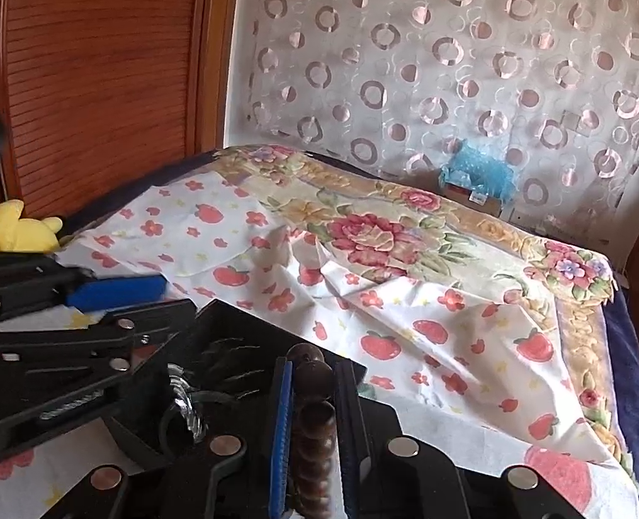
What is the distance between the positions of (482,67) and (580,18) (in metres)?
0.609

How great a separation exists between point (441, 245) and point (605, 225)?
127.6 cm

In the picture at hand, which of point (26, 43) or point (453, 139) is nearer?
point (26, 43)

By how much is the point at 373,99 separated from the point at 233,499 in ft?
6.780

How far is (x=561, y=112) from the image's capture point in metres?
1.535

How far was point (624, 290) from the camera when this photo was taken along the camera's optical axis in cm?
150.6

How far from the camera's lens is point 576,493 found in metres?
0.226

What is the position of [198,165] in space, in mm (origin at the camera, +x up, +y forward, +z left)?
(310, 1199, 392)

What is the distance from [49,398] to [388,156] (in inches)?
81.70

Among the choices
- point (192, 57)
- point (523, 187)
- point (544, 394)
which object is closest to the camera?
point (544, 394)

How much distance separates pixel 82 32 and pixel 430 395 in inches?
44.29

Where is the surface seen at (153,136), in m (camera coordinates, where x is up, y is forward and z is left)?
(0.399, 1.117, 0.526)

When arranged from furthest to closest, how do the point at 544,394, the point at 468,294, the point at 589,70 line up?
the point at 589,70, the point at 468,294, the point at 544,394

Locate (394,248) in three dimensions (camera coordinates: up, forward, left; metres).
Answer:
(0.030, 1.058, -0.206)

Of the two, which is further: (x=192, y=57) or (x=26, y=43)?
(x=192, y=57)

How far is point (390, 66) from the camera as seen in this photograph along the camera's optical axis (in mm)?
1788

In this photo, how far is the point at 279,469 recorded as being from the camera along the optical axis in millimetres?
73

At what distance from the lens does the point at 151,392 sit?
0.242 metres

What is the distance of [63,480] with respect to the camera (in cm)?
19.2

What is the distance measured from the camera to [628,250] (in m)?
1.633

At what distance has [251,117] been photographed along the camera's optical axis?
221.6 cm

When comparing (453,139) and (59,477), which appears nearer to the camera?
(59,477)

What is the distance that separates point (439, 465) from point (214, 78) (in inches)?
91.37
